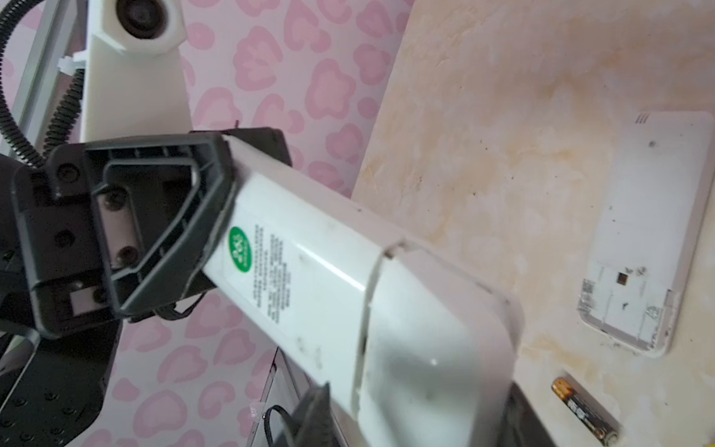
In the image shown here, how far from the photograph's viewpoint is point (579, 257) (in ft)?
0.92

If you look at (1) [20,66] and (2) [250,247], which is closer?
(2) [250,247]

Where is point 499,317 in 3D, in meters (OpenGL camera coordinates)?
(0.031, -0.019, -0.092)

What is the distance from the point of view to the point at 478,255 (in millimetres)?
368

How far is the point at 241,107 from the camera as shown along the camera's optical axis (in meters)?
0.63

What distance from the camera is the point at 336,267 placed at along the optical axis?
4.52 inches

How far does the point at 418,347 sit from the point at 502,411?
0.02 metres

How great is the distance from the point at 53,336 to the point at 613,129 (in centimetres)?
32.0

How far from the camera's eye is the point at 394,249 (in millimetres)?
109

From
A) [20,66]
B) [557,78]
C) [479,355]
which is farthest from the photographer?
[20,66]

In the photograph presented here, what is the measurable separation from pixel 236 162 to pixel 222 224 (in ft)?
0.07

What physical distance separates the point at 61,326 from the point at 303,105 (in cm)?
52.1

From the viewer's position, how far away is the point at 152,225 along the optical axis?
0.18 metres

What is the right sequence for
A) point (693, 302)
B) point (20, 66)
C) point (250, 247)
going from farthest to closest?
point (20, 66)
point (693, 302)
point (250, 247)

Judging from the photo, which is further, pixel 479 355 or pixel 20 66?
pixel 20 66

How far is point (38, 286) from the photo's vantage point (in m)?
0.18

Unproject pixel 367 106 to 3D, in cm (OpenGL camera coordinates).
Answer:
(1.9, 18.4, -69.5)

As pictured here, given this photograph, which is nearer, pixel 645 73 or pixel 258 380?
pixel 645 73

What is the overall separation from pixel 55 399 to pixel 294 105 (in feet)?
1.55

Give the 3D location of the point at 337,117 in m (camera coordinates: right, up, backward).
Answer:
(-0.030, 0.163, -0.683)

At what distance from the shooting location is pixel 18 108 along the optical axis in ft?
1.69

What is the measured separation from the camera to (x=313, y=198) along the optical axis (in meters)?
0.13

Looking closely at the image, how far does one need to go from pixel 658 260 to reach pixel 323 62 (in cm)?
54.9
